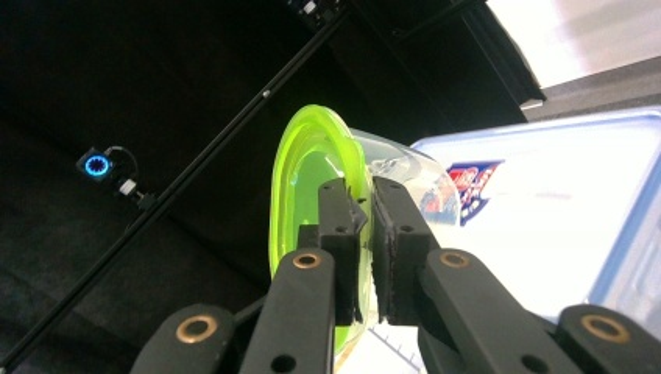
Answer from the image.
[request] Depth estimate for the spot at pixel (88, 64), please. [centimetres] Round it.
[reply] about 99 centimetres
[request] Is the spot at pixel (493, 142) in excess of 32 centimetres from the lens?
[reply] no
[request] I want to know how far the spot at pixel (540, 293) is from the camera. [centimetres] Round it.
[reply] about 14 centimetres
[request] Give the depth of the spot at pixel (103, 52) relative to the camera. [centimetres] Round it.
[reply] about 101 centimetres
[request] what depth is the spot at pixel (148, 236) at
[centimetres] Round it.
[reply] about 111 centimetres
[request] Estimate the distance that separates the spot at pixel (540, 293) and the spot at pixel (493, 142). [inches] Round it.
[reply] about 5 inches
